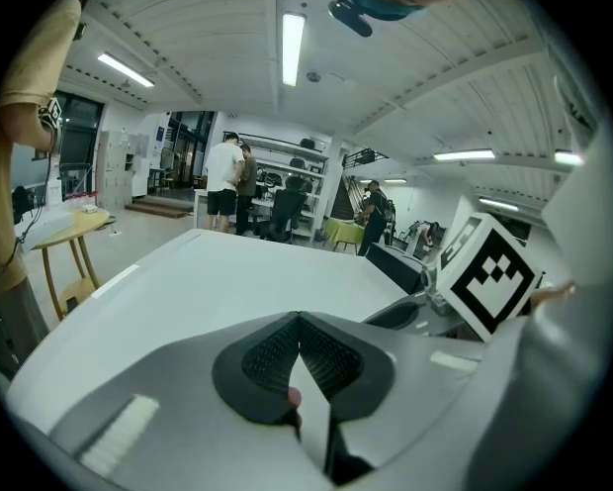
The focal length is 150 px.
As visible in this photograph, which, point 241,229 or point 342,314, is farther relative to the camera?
point 241,229

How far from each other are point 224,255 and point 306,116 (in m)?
3.972

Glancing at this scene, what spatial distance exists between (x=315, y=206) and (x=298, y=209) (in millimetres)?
1594

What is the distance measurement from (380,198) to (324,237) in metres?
1.488

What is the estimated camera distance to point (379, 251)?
20.63 inches

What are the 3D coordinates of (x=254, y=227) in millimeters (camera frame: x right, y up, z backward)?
(-650, 229, -1787)

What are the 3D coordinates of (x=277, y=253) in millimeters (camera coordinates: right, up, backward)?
(-84, -24, -422)

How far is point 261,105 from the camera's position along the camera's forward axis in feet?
8.403

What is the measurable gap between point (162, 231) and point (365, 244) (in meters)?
3.591

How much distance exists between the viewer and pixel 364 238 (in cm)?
260.0

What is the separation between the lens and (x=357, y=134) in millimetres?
2924

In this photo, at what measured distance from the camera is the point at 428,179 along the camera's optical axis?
4.068m

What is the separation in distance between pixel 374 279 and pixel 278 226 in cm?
153.0

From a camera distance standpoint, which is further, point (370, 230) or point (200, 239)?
point (370, 230)

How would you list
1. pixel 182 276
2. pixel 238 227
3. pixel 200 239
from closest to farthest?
pixel 182 276 → pixel 200 239 → pixel 238 227

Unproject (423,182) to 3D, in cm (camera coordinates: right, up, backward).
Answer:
(413.1, 217.1, -425.6)

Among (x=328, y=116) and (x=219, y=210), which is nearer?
(x=219, y=210)

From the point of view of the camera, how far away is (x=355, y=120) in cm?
266.7

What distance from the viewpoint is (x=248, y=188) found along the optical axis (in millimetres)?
2107

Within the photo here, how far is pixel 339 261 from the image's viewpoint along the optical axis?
49.0 centimetres

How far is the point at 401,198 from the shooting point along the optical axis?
5.194m

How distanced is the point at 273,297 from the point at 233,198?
6.138ft

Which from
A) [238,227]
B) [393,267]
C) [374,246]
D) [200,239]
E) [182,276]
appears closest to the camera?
[182,276]
